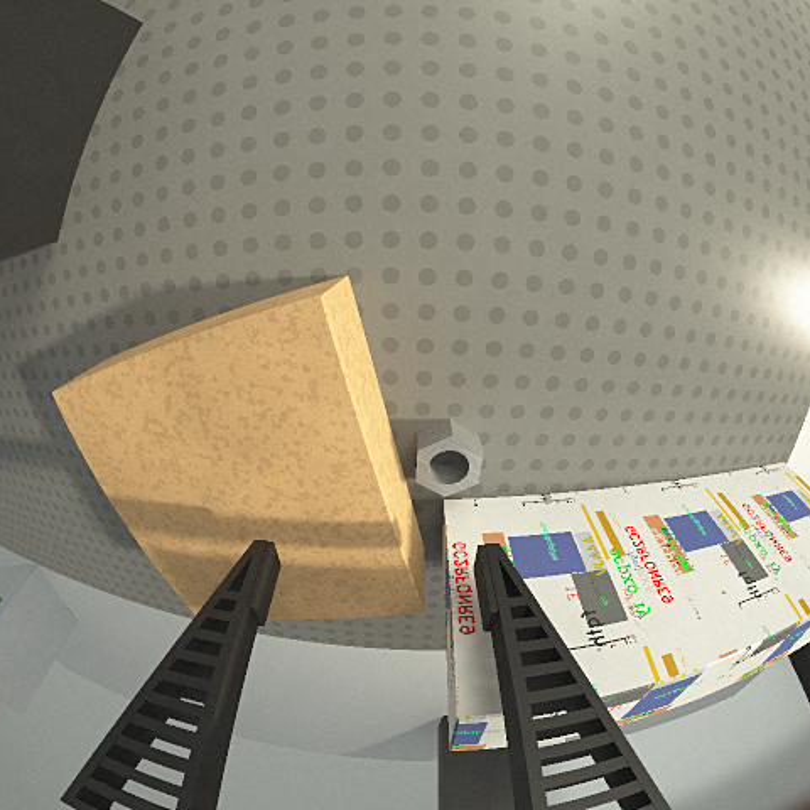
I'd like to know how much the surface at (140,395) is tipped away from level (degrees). 0
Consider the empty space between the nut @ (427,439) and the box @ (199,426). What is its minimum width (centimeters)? 0.6
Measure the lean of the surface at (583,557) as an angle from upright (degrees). 0
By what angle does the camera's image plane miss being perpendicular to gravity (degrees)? 26
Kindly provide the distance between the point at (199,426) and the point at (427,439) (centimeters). 8.4
